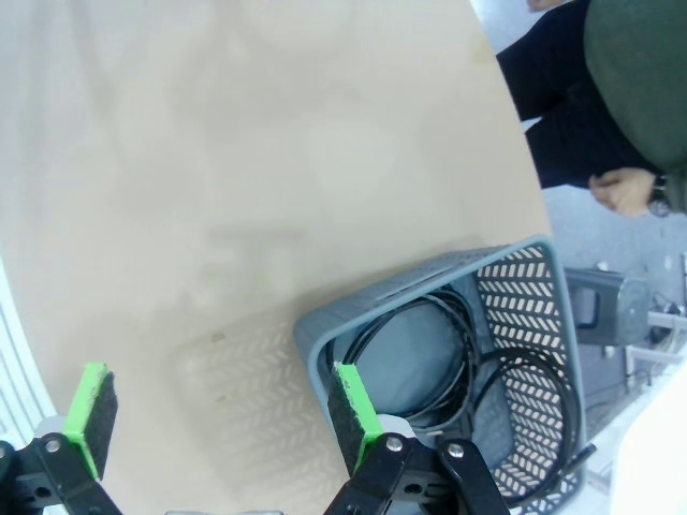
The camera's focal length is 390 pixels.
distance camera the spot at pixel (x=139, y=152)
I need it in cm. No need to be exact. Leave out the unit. 32
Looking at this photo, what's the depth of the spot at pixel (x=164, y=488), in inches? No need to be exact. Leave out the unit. 13
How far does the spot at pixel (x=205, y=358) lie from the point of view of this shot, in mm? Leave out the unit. 337
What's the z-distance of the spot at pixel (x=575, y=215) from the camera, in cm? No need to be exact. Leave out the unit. 115
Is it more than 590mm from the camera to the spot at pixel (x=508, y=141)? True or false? false
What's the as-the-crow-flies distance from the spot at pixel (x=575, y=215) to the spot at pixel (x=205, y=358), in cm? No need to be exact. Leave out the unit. 125
